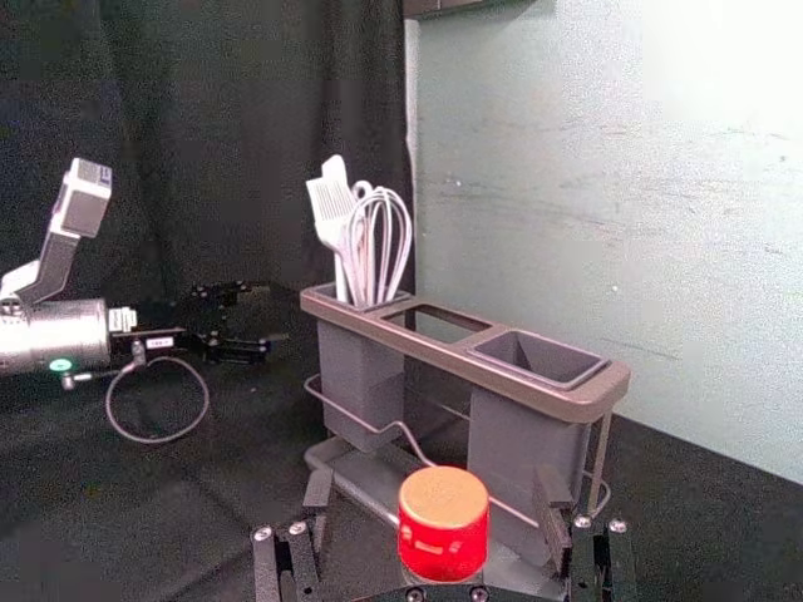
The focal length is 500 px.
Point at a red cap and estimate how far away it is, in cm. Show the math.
Pixel: (442, 519)
Edge pixels: (398, 524), (488, 524)
Span in pixels = 488 - 398 = 90 px
Actual span: about 2.7 cm
Distance from the camera = focal length * actual span / span in pixels = 500 * 2.7 / 90 = 15.0 cm
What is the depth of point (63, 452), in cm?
44.8
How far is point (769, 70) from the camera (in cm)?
58.5
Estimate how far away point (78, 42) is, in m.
0.661
